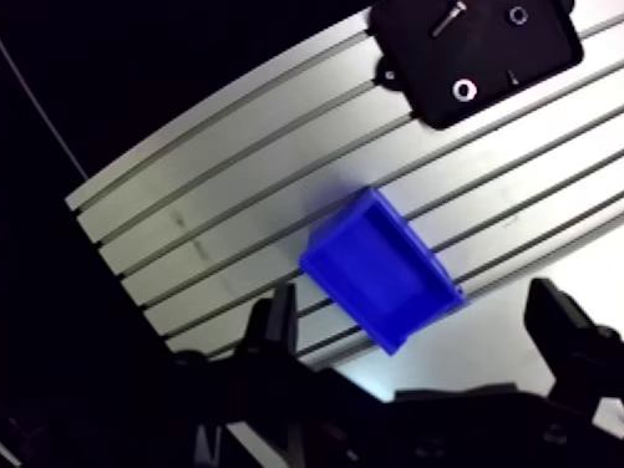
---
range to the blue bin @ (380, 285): 56 cm.
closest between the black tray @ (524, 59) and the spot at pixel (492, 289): The black tray @ (524, 59).
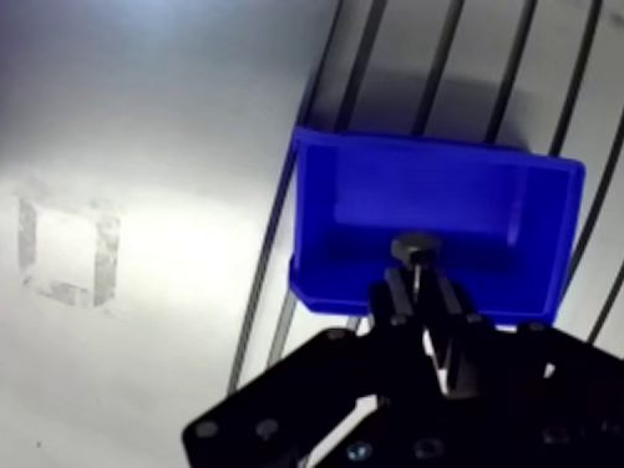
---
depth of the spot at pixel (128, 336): 36 cm.
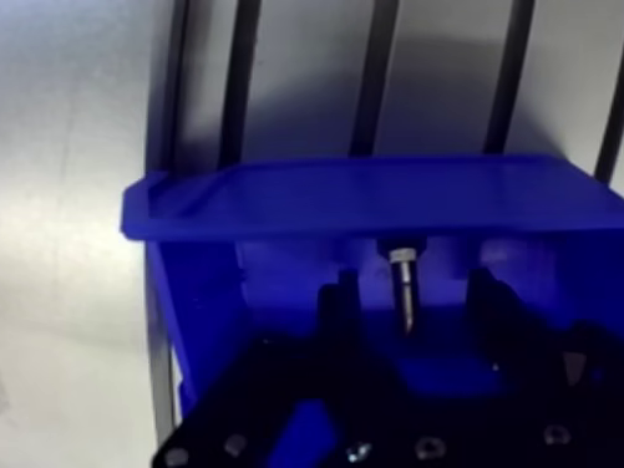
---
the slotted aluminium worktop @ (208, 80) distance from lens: 17 cm.
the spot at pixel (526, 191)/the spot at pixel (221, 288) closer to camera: The spot at pixel (526, 191).
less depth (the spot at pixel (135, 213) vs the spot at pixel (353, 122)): The spot at pixel (135, 213).
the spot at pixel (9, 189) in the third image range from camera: 19 cm.
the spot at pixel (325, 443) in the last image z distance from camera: 17 cm.
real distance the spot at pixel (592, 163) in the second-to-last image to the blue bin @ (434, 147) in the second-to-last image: 15 cm.
